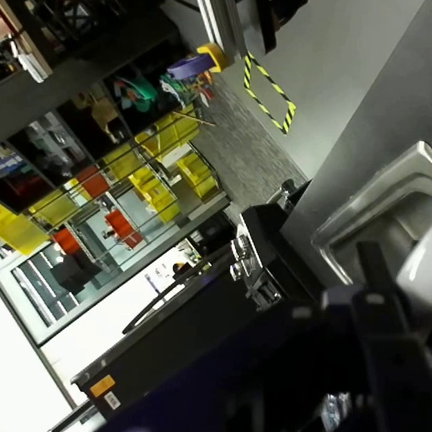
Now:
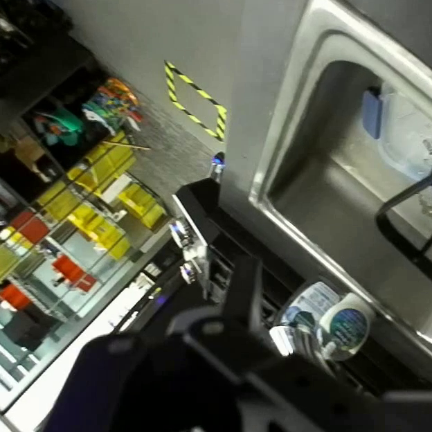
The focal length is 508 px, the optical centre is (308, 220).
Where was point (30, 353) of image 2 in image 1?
[71, 294]
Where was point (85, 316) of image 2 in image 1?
[127, 270]
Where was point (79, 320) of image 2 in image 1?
[121, 273]
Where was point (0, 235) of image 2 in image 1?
[65, 185]
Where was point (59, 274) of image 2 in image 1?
[110, 227]
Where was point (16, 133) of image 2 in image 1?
[96, 95]
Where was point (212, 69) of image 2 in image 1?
[291, 67]
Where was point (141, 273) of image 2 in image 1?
[185, 238]
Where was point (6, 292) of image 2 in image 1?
[60, 235]
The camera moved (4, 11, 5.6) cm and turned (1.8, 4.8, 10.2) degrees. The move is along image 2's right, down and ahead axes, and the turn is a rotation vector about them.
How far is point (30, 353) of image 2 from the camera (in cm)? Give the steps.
In image 1: (71, 294)
Lens distortion: small
With the camera's turn undone = (71, 294) rotated by (-1.8, -4.8, -10.2) degrees = (35, 361)
Disparity in y = 361 − 353 = 8 px, too small to triangulate
Estimated depth ≈ 544.6 cm
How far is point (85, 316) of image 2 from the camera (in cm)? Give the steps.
In image 1: (127, 270)
Lens distortion: small
With the camera's turn undone = (127, 270) rotated by (-1.8, -4.8, -10.2) degrees = (90, 324)
Disparity in y = 324 − 316 = 8 px, too small to triangulate
Estimated depth ≈ 560.4 cm
